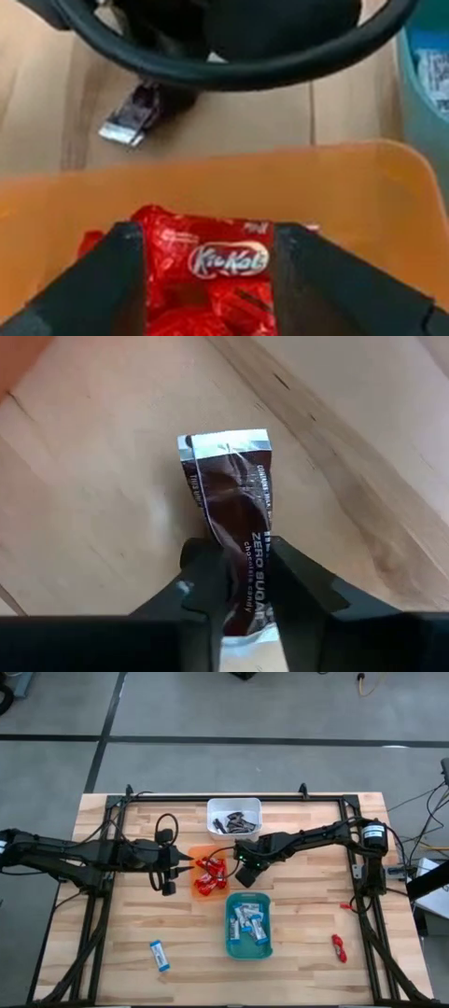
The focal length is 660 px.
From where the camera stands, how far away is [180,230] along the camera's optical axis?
278 millimetres

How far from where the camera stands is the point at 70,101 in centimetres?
37.4

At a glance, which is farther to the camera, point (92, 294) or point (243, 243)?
point (243, 243)

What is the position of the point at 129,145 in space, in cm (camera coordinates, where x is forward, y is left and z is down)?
(34.6, 5.1, -1.2)

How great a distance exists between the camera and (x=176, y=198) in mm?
279

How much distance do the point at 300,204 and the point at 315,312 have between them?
0.201 metres

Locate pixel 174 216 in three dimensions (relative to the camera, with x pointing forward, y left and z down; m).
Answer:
(0.280, 0.022, 0.020)

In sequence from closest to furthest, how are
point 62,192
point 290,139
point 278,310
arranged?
point 278,310 → point 62,192 → point 290,139

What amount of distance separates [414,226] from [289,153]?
0.058 meters

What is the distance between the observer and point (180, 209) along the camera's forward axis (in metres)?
0.284

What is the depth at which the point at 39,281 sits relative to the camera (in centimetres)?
30.1

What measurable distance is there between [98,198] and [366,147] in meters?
0.110

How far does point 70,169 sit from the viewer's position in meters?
0.347

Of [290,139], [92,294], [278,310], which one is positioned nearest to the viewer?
[92,294]

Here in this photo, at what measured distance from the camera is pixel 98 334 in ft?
0.223

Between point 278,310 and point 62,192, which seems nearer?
point 278,310

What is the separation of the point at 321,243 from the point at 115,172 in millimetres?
177

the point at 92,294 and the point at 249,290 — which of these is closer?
the point at 92,294

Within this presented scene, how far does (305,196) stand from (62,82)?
17.4 cm

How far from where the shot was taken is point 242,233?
11.22 inches

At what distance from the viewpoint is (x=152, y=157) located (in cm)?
34.6

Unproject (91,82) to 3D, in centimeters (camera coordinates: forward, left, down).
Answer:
(38.0, 7.9, -5.0)

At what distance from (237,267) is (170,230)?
31mm
